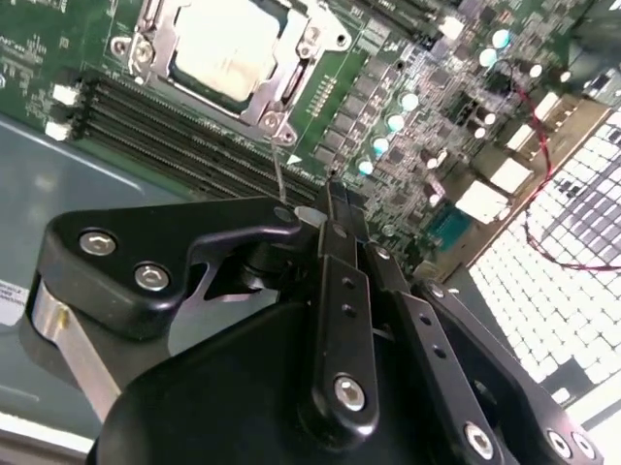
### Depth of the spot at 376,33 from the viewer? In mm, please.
In camera coordinates, the spot at 376,33 has a depth of 185 millimeters.

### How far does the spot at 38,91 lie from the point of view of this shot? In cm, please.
Looking through the camera, the spot at 38,91 is about 20.0 centimeters away.

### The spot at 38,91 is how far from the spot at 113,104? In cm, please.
Taking depth into account, the spot at 113,104 and the spot at 38,91 are 4.0 centimeters apart.

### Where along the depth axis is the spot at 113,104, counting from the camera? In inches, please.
The spot at 113,104 is at a depth of 7.9 inches.

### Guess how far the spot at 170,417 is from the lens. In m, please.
The camera is separated from the spot at 170,417 by 0.053 meters.

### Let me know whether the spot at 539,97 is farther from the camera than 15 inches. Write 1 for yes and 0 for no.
0

